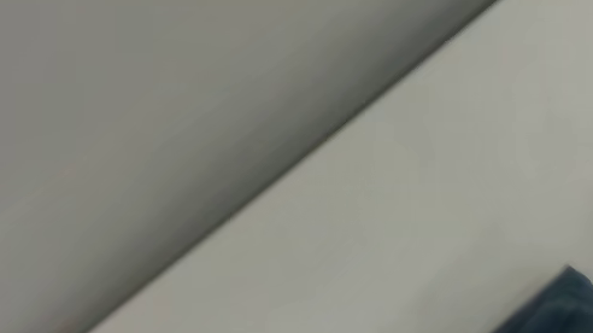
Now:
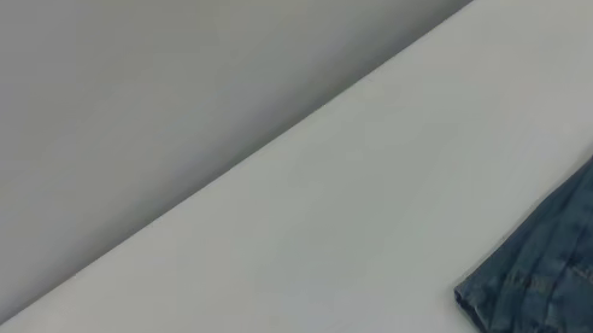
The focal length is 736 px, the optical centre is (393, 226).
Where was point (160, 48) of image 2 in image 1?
out of view
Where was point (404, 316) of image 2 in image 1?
out of view
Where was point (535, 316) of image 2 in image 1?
out of view
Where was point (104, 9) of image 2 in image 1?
out of view
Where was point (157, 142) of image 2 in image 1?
out of view
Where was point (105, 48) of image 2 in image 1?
out of view
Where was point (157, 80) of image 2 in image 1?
out of view
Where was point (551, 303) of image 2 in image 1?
out of view
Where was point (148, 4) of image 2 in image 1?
out of view
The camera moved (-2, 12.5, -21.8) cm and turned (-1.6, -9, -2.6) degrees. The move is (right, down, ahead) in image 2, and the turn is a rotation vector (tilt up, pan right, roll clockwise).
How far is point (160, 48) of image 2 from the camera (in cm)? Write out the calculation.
Match in image 1: out of view, so can't triangulate
Depth ~ 60.1 cm
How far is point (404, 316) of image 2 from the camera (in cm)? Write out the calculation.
Match in image 1: out of view, so can't triangulate
Depth ~ 60.9 cm
